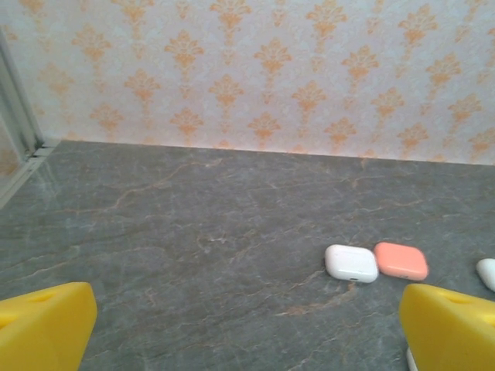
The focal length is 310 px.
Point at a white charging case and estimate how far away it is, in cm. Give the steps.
Pixel: (349, 263)
Edges: (325, 260), (377, 267)
Size in the image = √((377 - 325)² + (267 - 260)²) = 52 px
Physical size ≈ 6.0 cm
Depth = focal length × physical size / size in the image = 310 × 6.0 / 52 = 35.8 cm
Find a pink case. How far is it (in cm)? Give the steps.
Pixel: (399, 260)
Edges: (376, 256), (427, 266)
Size in the image = √((427 - 376)² + (266 - 256)²) = 52 px
Physical size ≈ 6.0 cm
Depth = focal length × physical size / size in the image = 310 × 6.0 / 52 = 35.8 cm
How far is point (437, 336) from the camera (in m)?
0.07
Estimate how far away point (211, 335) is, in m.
0.29
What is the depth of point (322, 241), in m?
0.40
